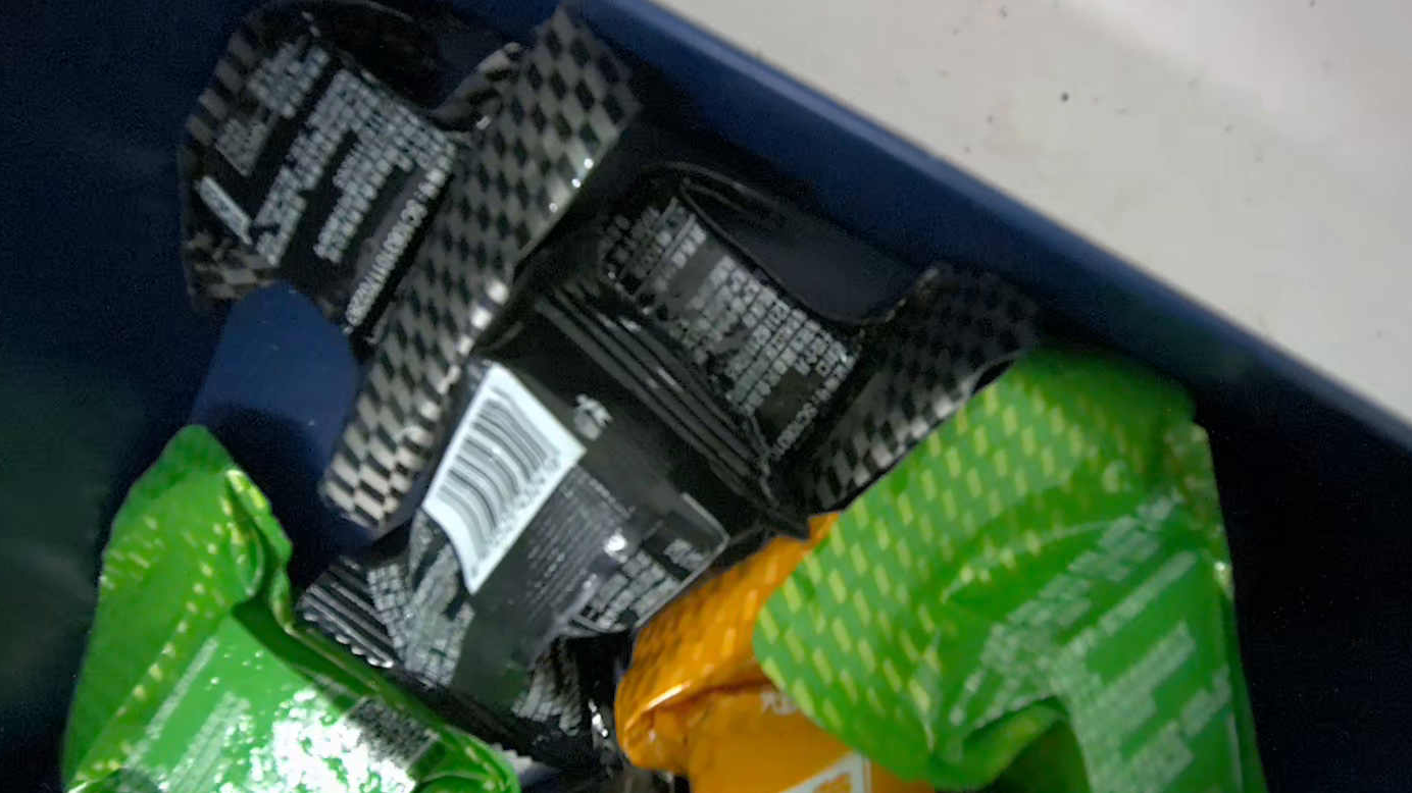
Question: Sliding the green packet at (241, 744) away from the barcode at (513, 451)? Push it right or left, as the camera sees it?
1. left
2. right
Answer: 1

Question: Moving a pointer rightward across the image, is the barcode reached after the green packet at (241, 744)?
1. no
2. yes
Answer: 2

